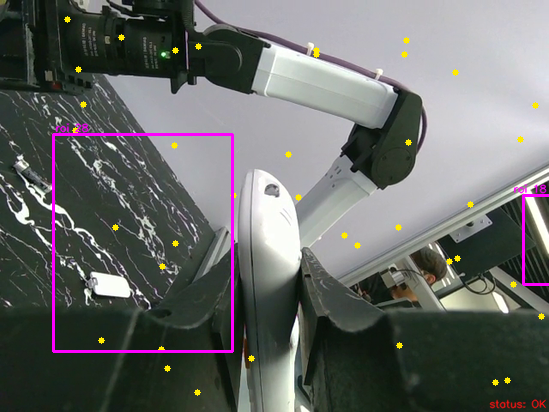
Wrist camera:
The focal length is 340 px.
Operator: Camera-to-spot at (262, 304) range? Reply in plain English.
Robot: I'd say 0.104 meters.
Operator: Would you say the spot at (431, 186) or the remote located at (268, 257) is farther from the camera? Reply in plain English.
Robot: The spot at (431, 186).
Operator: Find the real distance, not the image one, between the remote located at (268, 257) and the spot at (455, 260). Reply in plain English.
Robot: I'd say 1.014 meters.
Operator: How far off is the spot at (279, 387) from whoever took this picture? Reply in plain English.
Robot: 0.132 meters, roughly.
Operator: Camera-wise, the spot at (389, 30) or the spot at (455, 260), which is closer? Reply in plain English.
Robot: I'd say the spot at (389, 30).
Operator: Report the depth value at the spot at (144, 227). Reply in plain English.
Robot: Close to 0.526 meters.
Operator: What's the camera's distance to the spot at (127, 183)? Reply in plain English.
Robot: 0.553 meters, roughly.
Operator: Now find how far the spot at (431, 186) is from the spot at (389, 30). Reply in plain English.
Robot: 0.380 meters or so.
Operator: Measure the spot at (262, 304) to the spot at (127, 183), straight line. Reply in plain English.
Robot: About 0.516 meters, straight-line.
